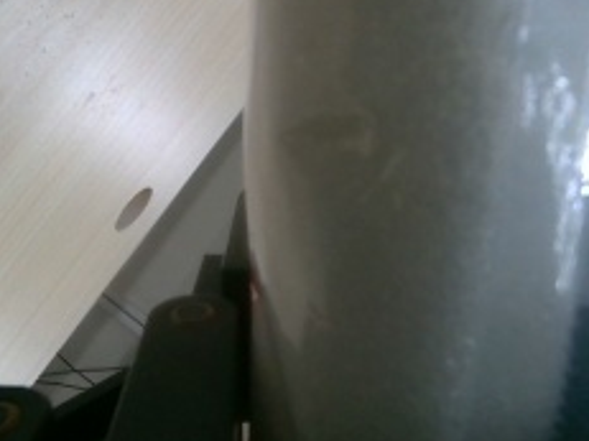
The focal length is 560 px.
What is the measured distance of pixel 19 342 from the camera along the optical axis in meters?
0.471

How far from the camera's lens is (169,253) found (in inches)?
48.91

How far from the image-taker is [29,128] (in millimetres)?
290

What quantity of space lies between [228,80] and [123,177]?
147 mm

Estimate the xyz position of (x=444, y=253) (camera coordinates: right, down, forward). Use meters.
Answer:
(0.015, 0.003, 0.057)

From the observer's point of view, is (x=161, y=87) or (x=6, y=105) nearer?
(x=6, y=105)

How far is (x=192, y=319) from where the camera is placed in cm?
7.8

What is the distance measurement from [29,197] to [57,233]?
0.234ft

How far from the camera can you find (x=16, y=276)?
38.7cm

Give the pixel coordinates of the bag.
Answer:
(442, 177)

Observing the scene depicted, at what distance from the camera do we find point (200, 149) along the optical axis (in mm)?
580

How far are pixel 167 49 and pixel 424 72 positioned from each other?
0.348 metres

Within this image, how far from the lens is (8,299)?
400 millimetres

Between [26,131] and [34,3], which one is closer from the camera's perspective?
[34,3]

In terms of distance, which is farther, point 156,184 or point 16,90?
point 156,184

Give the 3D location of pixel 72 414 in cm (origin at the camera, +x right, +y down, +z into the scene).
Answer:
(-2.8, 2.4, 7.1)

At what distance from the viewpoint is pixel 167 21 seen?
347 mm

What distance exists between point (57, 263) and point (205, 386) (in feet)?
1.340
